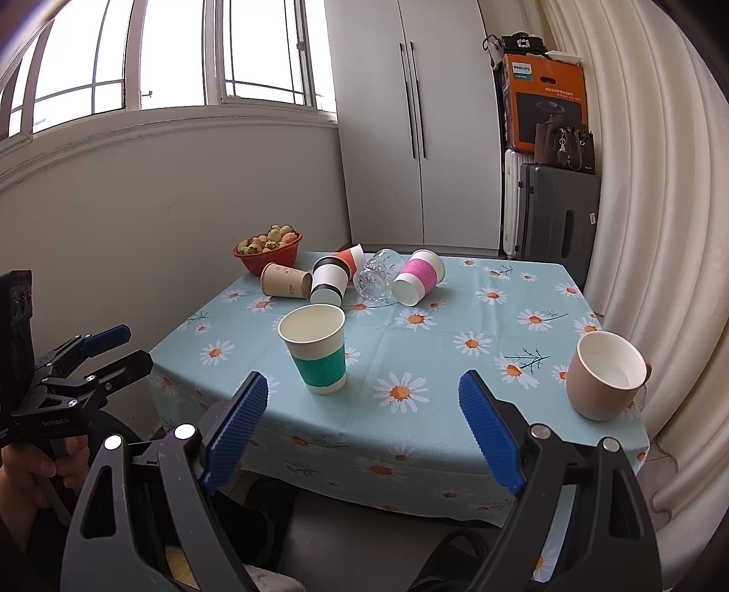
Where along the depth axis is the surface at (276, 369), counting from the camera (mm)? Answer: About 372 millimetres
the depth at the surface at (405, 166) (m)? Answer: About 1.560 metres
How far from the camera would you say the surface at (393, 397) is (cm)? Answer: About 31.2 centimetres
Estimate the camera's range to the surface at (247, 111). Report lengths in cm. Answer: About 86.0 centimetres
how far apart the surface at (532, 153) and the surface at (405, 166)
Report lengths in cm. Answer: About 77.6 centimetres
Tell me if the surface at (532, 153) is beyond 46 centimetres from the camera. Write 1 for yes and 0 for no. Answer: 1
